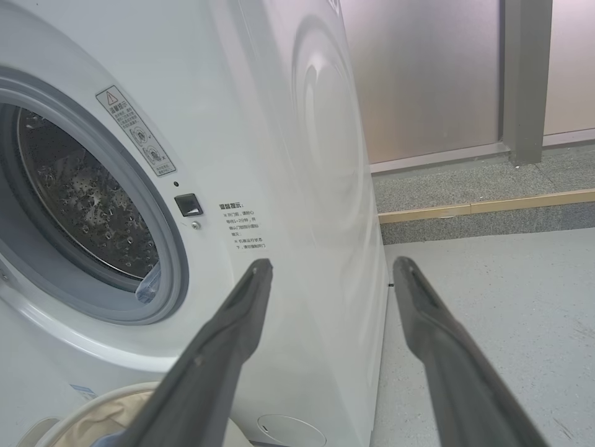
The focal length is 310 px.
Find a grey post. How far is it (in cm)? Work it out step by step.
Location: (523, 78)
Endpoints: (504, 81), (546, 83)
Apparent span = √((546 - 504)² + (83 - 81)²) = 42 px
Real span ≈ 12.4 cm
Depth = focal length × real span / apparent span = 310 × 12.4 / 42 = 91.5 cm
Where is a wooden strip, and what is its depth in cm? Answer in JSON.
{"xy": [496, 205], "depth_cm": 88.1}
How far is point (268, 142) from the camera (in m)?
0.252
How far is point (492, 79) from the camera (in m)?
1.029
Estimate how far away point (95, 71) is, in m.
0.247
